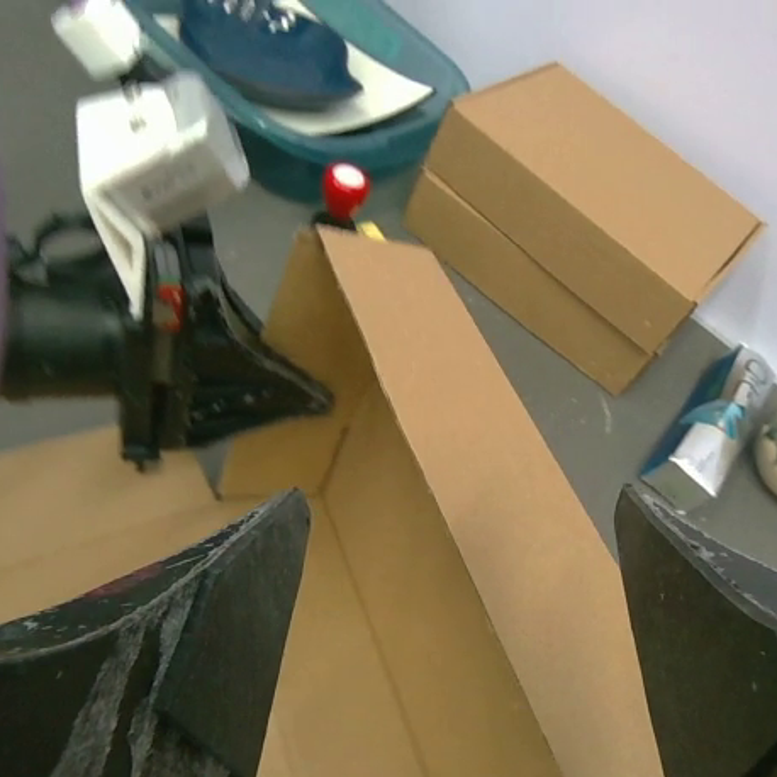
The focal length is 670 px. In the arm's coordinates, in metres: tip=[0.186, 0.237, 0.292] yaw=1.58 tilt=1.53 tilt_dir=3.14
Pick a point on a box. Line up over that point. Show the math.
Box: pixel (543, 185)
Where the gripper would land: (286, 744)
Offset right in the image ≈ 0.116 m
Offset up in the image ≈ 0.389 m
Image right, in the arm's axes = (cos(yaw), sin(yaw)) = (cos(1.58), sin(1.58)) = (-0.009, 1.000)
Image up, in the arm's axes = (-sin(yaw), cos(yaw)) = (-1.000, -0.009)
Move = offset right × image right + offset up × image up = 0.116 × (-0.009, 1.000) + 0.389 × (-1.000, -0.009) = (-0.390, 0.112) m
Target = tip + move = (0.186, 0.237) + (-0.390, 0.112) = (-0.204, 0.349) m
Distance to move = √((-0.390)² + 0.112²) = 0.406 m
Lined up to begin with (within 0.02 m)? 0.406 ≥ 0.02, so no
